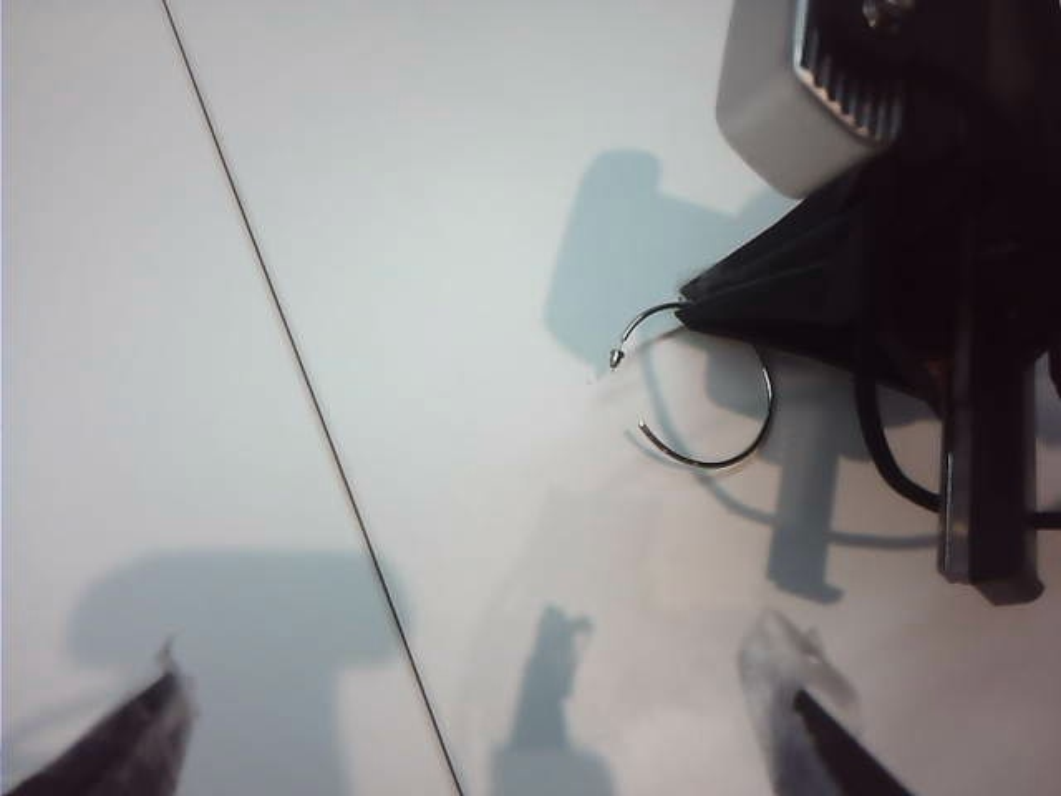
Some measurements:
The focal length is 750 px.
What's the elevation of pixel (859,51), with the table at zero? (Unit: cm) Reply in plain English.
Its height is 12.8 centimeters.
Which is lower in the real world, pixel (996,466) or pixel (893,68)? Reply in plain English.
Pixel (996,466) is lower.
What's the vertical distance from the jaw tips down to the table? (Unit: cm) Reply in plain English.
I'd estimate 12.3 centimeters.
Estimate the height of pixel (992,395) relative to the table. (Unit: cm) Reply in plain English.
It's 8.2 centimeters up.
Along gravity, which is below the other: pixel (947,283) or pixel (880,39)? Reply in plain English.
Pixel (947,283) is lower.
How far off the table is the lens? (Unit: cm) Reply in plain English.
The camera is at 22.5 centimeters.
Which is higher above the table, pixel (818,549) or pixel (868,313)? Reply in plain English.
It's pixel (868,313).
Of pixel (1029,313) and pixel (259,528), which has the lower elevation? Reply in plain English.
Pixel (259,528) is lower.
